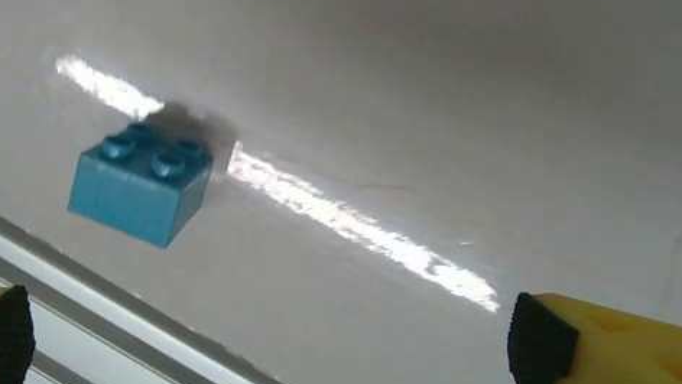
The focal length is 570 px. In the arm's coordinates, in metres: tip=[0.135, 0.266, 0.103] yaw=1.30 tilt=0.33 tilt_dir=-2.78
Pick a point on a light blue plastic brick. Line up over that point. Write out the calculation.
Light blue plastic brick: at (139, 184)
Spot straight below the gripper: (326, 166)
Error right in the picture ≈ -0.050 m
Error up in the picture ≈ 0.001 m
Picture right, in the arm's axes = (cos(yaw), sin(yaw)) = (cos(1.30), sin(1.30)) = (0.267, 0.964)
Picture up, in the arm's axes = (-sin(yaw), cos(yaw)) = (-0.964, 0.267)
Move = error right × picture right + error up × picture up = -0.050 × (0.267, 0.964) + 0.001 × (-0.964, 0.267) = (-0.014, -0.048) m
New position = tip + move = (0.135, 0.266) + (-0.014, -0.048) = (0.121, 0.218) m
Length of the move = √((-0.014)² + (-0.048)²) = 0.050 m
Lined up to begin with (within 0.02 m)? 0.050 ≥ 0.02, so no
